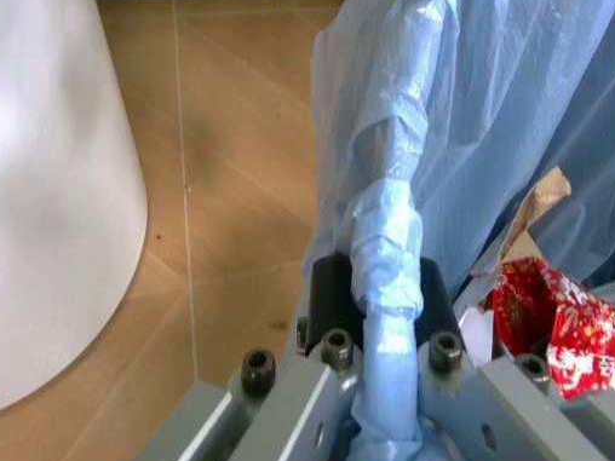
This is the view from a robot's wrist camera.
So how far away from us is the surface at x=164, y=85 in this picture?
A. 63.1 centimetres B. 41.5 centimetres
A
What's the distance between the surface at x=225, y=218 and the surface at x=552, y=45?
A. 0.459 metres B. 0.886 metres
A
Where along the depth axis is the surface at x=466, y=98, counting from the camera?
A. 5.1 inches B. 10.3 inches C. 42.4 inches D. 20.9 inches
A
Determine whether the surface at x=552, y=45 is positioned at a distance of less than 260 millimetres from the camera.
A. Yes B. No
A
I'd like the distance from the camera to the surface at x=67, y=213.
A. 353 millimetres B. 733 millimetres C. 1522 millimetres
A
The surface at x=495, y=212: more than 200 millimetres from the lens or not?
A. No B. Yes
A
